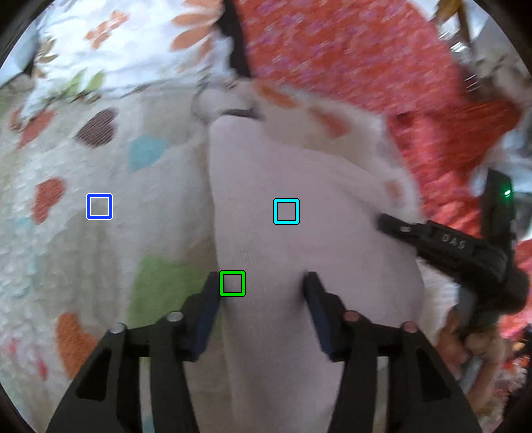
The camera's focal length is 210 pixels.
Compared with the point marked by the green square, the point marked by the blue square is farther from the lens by 3.6 centimetres.
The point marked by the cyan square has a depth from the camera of 15.7 centimetres.
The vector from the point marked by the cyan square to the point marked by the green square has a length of 7.0 centimetres.
